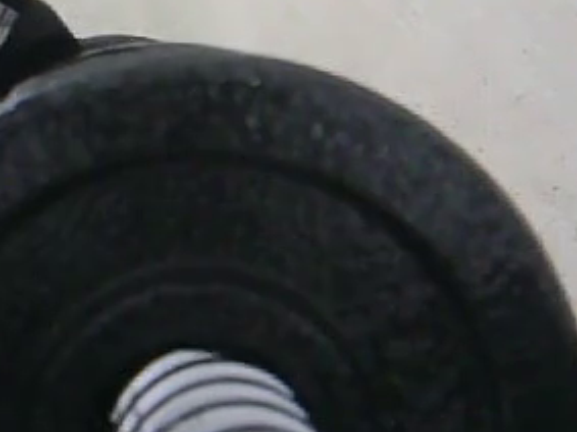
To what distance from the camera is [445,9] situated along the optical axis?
1.134 feet

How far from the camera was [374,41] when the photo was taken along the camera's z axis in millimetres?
359

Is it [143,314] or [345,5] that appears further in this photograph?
[345,5]

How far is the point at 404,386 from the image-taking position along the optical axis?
0.331 ft

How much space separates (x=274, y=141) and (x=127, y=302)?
0.81 inches

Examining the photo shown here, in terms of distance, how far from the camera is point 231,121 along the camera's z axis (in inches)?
3.70

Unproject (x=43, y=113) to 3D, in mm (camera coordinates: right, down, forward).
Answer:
(-23, -9, 91)

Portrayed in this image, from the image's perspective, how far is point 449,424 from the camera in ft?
0.334

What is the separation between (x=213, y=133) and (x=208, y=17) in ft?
1.083

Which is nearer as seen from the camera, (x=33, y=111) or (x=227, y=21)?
(x=33, y=111)

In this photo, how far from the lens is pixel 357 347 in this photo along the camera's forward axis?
0.327 ft

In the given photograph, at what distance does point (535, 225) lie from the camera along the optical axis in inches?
11.97

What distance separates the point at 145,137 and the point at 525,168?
234 millimetres

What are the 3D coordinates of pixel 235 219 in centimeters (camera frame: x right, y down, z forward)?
(-0.5, 0.0, 9.6)

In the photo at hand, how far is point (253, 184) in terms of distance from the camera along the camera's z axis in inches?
3.77

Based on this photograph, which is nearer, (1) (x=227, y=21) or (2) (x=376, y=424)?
(2) (x=376, y=424)

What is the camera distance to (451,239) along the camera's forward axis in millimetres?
99

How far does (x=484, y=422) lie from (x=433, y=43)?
0.256 meters

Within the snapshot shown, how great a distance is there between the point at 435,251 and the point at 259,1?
0.315 meters

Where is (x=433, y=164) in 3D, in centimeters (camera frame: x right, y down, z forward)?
(1.4, -0.5, 9.8)
